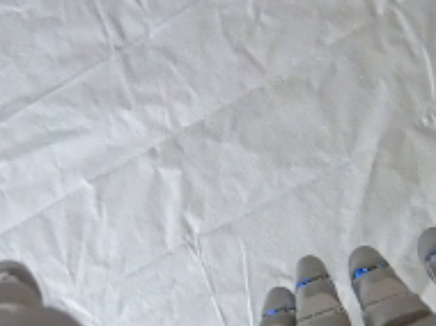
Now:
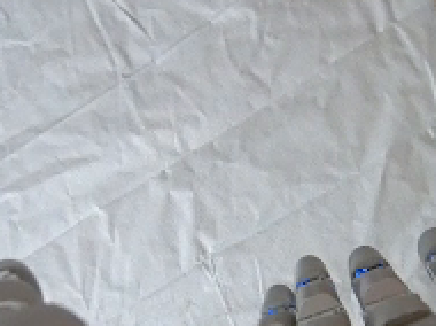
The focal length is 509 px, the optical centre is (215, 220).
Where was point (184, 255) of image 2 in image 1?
[170, 234]
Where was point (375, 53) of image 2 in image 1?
[372, 37]
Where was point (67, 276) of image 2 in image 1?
[53, 249]
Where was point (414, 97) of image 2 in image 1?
[409, 84]
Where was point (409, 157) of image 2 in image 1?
[401, 146]
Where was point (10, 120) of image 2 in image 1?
[1, 88]
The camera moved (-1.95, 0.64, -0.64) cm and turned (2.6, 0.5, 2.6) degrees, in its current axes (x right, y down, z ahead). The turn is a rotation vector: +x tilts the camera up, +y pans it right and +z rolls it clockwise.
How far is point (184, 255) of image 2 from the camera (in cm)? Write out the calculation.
Same point in image 1: (170, 234)
Lens distortion: small
Without the rotation = (170, 234) rotated by (-2.6, -0.5, -2.6) degrees = (167, 259)
Shift in x = 167 - 184 = -17 px
Pixels from centre = 167 - 215 = -48 px
Depth = (focal length · move right - pixels from centre · move ahead) / shift = (509 · (-1.95) - (-48) · (-0.64)) / (-17) = (-992.55 - 30.72) / (-17) = -1023.27 / (-17) = 60.2 cm
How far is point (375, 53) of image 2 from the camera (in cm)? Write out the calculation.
Same point in image 1: (372, 37)
Lens distortion: small, but non-square pixels can throw off triangulation
Estimated depth ≈ 56.0 cm
